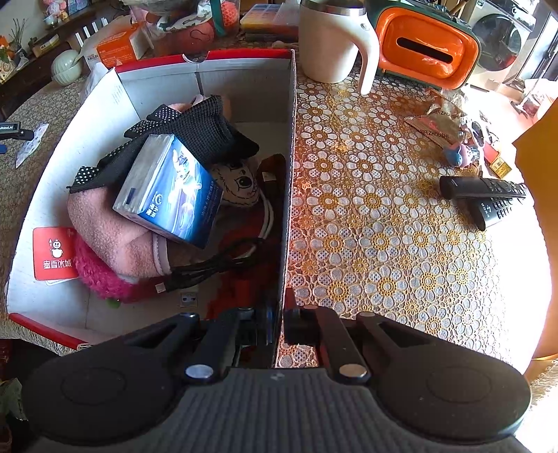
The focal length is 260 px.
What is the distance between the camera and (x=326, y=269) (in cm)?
21.0

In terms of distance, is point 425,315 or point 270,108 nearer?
point 425,315

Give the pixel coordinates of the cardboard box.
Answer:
[288, 181]

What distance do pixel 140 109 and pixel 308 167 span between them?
0.222 meters

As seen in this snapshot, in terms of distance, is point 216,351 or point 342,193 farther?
point 342,193

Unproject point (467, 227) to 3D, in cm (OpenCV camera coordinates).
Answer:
(19.7, -1.1, 22.8)

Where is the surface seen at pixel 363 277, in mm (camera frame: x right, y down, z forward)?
(67, 33, 207)

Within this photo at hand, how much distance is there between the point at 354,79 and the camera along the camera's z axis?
1.051ft

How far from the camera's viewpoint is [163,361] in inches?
2.27

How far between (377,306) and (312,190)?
118mm

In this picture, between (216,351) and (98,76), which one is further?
(98,76)

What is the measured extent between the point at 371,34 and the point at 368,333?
31.0 cm

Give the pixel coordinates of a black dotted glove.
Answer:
(195,132)

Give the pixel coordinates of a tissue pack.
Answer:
[167, 192]

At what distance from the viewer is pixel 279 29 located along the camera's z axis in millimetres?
314

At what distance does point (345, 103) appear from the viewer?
0.295 m

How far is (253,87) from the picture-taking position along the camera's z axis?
238mm

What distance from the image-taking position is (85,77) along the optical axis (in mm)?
359

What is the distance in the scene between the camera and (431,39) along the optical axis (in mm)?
233

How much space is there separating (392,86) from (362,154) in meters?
0.172
